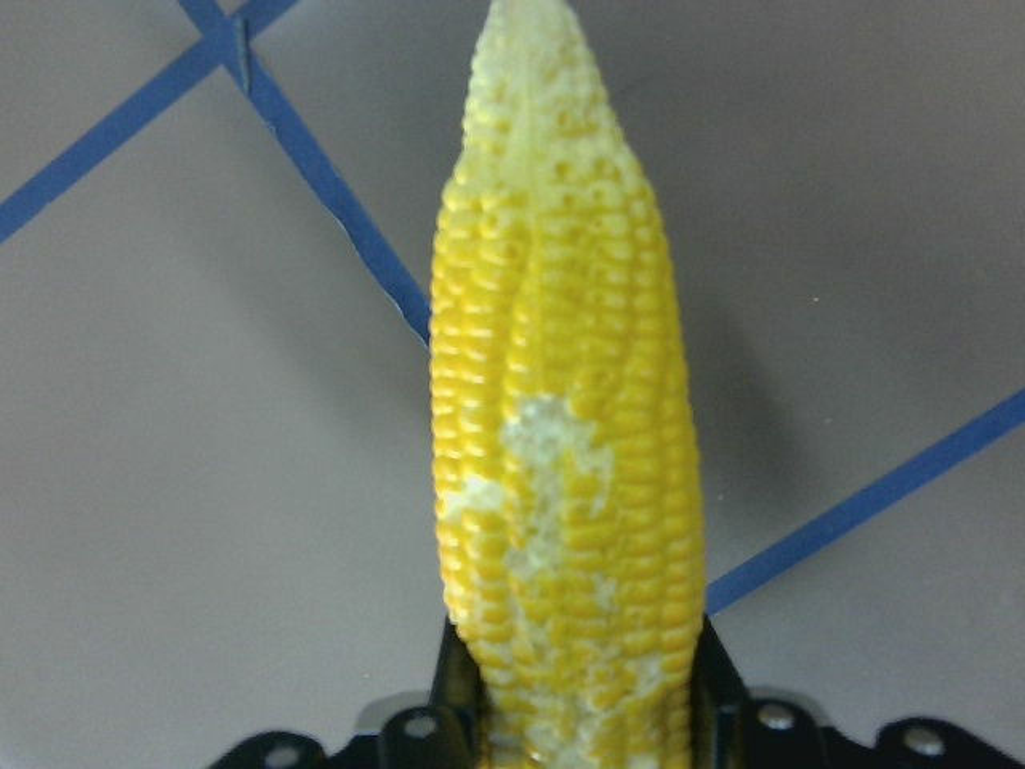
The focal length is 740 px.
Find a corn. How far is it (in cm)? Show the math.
Position in the image: (567, 452)
Edge pixels: (431, 390), (685, 379)
Size in the image = √((685 - 431)² + (390 - 379)²) = 254 px
True size ≈ 4.1 cm
Depth = focal length × true size / size in the image = 740 × 4.1 / 254 = 11.9 cm
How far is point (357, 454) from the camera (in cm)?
25.3
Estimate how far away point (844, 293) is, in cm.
23.5
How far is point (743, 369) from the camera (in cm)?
24.1
